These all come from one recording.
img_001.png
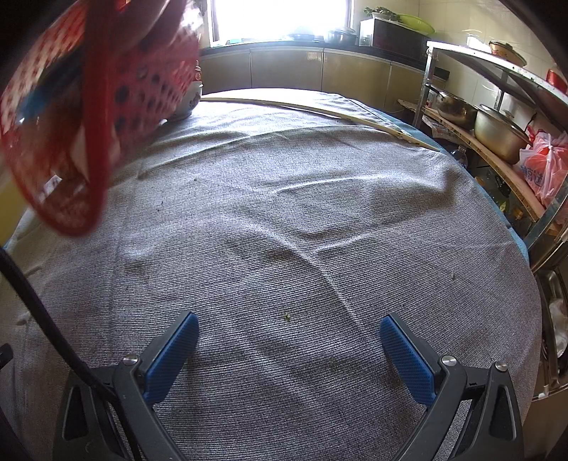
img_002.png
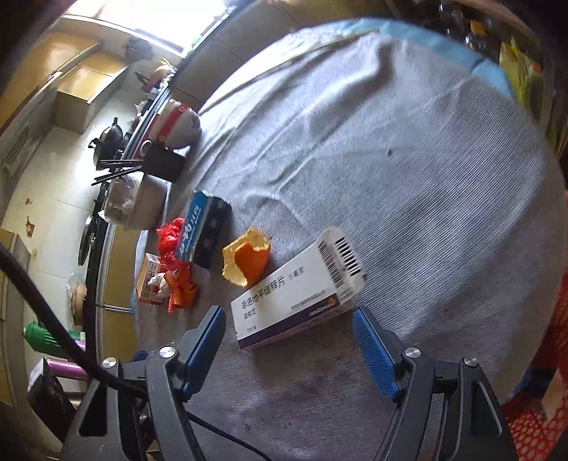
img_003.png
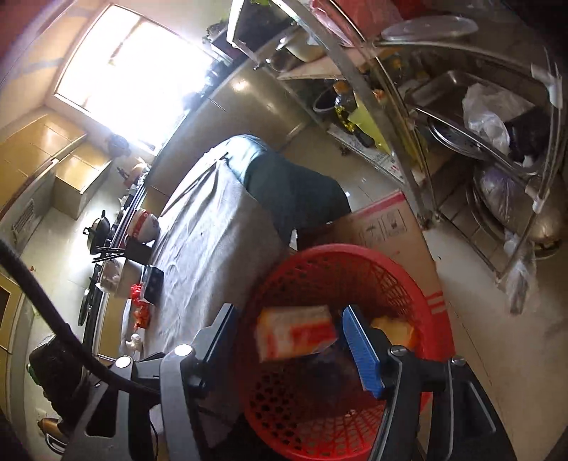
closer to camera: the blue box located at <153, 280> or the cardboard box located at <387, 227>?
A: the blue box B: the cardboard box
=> B: the cardboard box
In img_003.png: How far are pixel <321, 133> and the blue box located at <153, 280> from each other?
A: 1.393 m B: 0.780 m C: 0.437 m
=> A: 1.393 m
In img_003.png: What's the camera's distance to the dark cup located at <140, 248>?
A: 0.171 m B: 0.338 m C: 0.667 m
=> C: 0.667 m
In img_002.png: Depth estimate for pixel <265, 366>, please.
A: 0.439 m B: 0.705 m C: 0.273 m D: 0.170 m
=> D: 0.170 m
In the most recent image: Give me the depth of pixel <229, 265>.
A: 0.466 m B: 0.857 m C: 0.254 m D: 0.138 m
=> C: 0.254 m
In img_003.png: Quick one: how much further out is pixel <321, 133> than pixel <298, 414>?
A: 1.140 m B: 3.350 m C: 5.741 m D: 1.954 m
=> A: 1.140 m
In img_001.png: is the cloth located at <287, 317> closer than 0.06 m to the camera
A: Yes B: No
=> B: No
